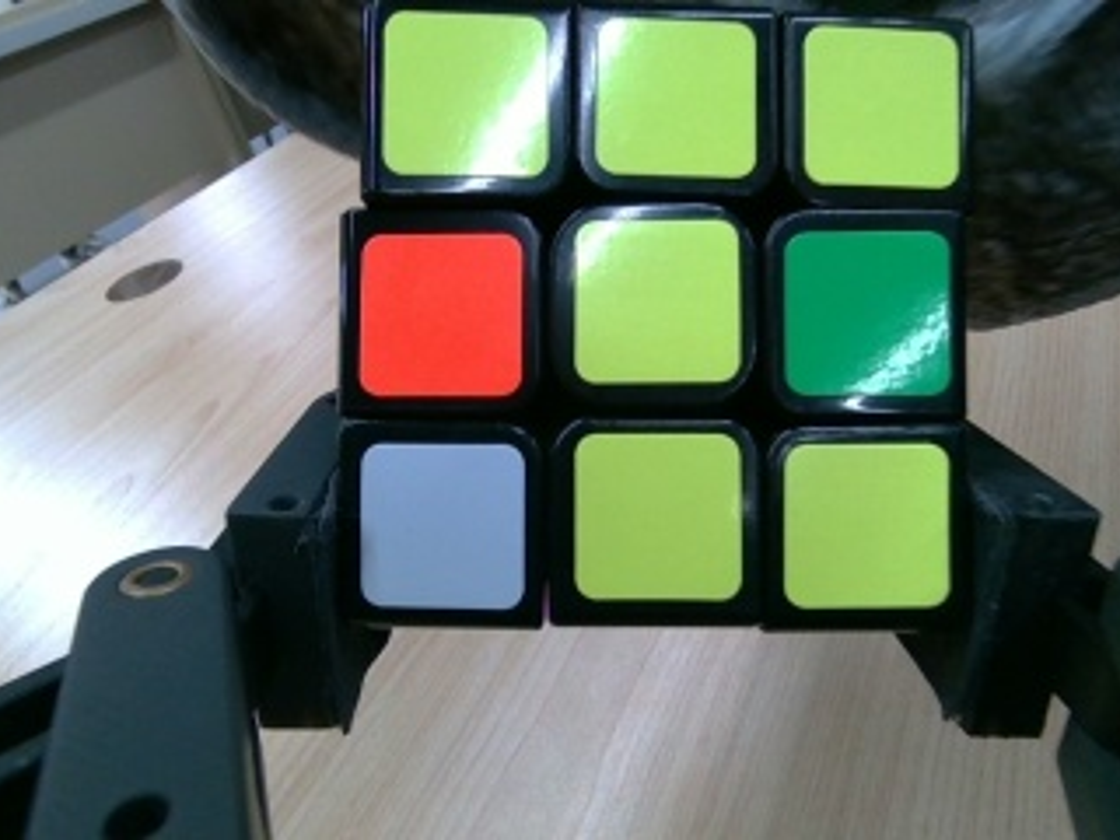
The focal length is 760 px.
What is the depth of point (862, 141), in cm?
7.4
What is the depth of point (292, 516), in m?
0.07
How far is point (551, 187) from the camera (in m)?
0.07
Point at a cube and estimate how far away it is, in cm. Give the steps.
Pixel: (652, 481)
Edge pixels: (554, 521), (754, 521)
Apparent size = 754 - 554 = 200 px
Physical size ≈ 2.0 cm
Distance = focal length · physical size / apparent size = 760 · 2.0 / 200 = 7.6 cm
